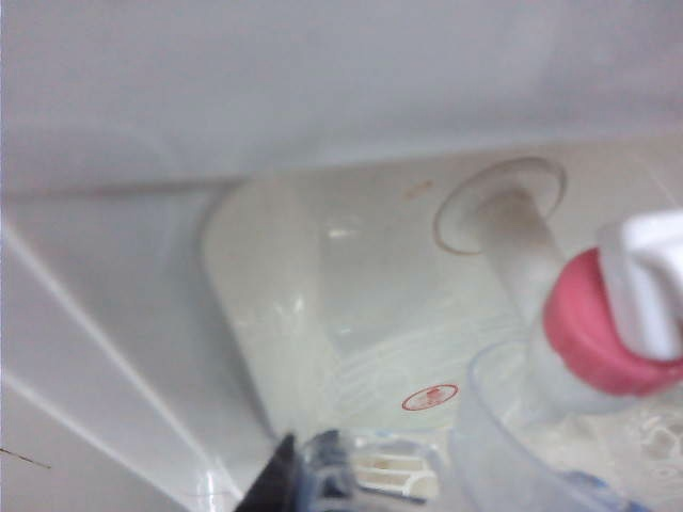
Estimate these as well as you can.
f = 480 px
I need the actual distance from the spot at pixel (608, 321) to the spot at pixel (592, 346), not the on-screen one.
0.5 cm
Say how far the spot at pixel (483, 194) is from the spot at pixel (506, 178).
0.7 cm
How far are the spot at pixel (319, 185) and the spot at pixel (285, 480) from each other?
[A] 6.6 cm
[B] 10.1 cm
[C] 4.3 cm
A
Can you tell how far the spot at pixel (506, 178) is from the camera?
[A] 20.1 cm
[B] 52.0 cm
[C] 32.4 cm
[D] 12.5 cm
D
